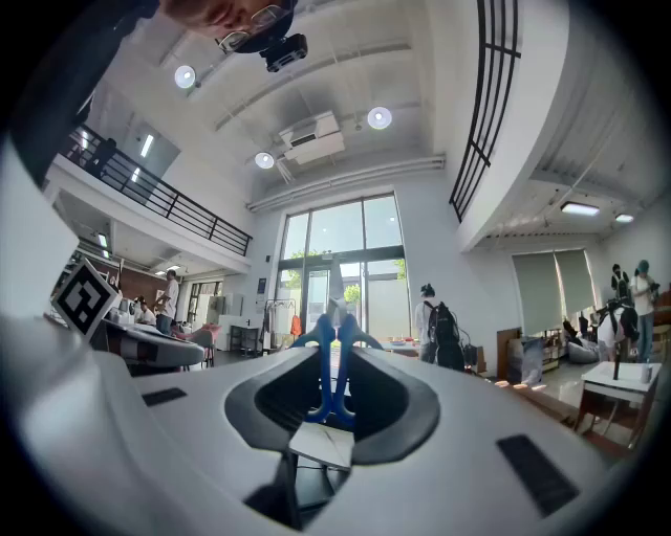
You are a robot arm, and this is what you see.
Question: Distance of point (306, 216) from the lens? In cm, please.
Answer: 510cm

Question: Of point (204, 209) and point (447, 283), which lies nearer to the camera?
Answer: point (447, 283)

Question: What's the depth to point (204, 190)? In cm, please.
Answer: 359cm

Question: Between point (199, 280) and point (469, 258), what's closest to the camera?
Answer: point (469, 258)

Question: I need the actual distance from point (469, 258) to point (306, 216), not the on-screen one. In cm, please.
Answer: 474cm

